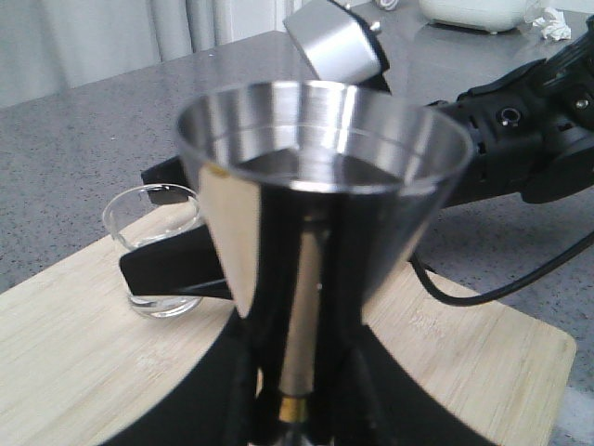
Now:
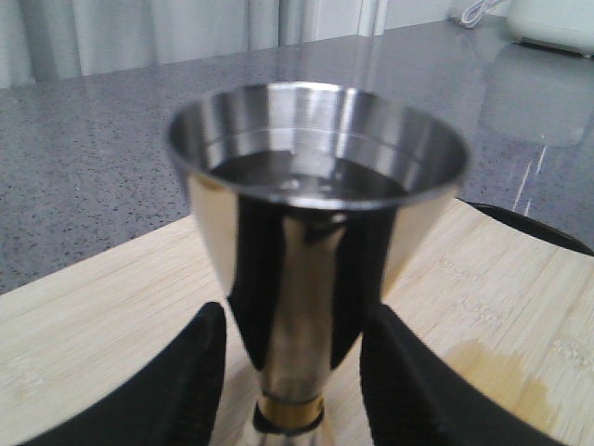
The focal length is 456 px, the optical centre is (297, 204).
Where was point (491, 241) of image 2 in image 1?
hidden
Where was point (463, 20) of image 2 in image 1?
[382, 3]
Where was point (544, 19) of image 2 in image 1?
[451, 0]
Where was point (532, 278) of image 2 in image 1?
hidden
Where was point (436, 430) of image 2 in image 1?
on the gripper
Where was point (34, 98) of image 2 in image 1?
out of view
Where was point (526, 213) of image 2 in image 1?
hidden
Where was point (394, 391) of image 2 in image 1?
on the gripper
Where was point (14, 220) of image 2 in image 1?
out of view
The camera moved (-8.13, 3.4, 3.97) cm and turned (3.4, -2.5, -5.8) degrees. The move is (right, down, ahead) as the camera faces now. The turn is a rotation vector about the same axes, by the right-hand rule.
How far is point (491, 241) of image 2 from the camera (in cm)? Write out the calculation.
Same point in image 1: hidden, so can't triangulate
Depth ~ 25.7 cm
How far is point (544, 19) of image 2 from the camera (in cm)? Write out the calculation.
Same point in image 1: (451, 0)
Lens distortion: small
Without the rotation = (451, 0) rotated by (-3.4, 2.5, 5.8) degrees = (488, 46)
Disparity in x = 488 - 544 = -56 px
Pixels from centre = 488 - 297 = 191 px
Depth = (focal length * move right - pixels from centre * move ahead) / disparity = (456 * (-8.13) - 191 * 3.97) / (-56) = (-3707.28 - 758.27) / (-56) = -4465.55 / (-56) = 79.7 cm
